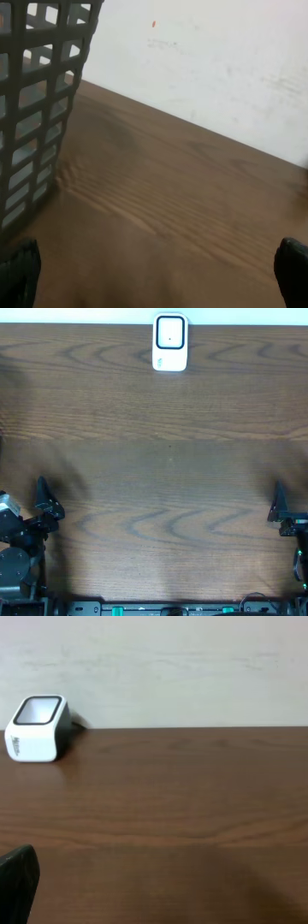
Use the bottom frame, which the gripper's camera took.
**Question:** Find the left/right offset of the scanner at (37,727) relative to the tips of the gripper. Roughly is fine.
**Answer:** left 233 millimeters

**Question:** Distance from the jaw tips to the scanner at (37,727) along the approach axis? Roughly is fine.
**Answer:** about 376 millimeters

